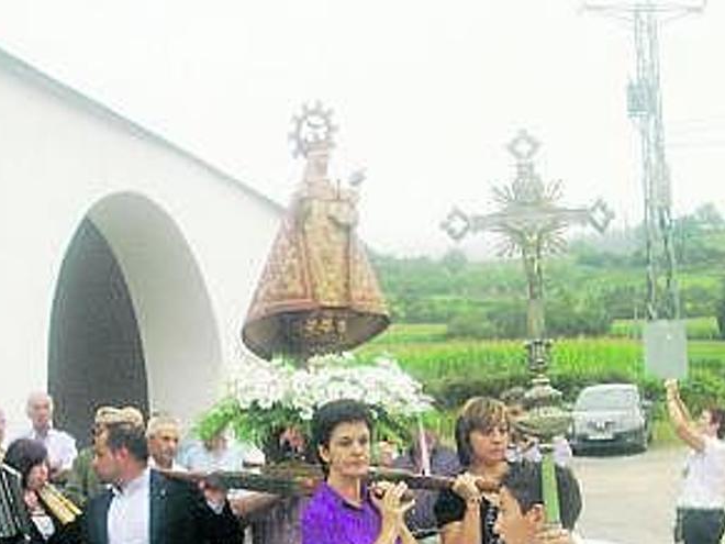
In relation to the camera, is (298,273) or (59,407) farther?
(59,407)

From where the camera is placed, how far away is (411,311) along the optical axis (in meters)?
26.0

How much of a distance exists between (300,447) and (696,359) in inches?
872

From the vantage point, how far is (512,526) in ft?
15.5

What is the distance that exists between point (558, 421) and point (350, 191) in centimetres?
230

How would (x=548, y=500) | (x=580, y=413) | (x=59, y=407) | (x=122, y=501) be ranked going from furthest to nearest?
(x=580, y=413) > (x=59, y=407) > (x=122, y=501) > (x=548, y=500)

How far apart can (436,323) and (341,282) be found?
19803 mm

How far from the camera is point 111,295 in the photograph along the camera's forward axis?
14851 mm

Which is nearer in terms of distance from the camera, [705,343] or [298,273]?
[298,273]

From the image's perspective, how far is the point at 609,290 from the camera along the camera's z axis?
28.3 m

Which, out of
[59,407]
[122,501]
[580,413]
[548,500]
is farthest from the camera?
[580,413]

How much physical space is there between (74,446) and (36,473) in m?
2.88

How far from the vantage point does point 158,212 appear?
13.5 meters

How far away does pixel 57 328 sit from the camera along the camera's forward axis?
1404 cm

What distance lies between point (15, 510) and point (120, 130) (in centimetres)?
648

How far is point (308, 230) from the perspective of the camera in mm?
6758

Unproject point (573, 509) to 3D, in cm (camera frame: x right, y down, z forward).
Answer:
(69, 78, 498)

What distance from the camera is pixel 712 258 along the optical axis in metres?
29.5

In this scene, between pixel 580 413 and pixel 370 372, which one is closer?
pixel 370 372

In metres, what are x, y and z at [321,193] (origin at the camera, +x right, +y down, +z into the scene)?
(-0.18, -0.35, 6.77)

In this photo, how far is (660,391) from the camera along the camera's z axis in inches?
1092

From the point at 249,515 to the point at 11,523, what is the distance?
3.28ft

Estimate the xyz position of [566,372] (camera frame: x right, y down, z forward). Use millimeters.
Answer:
(3692, 1812, 27503)
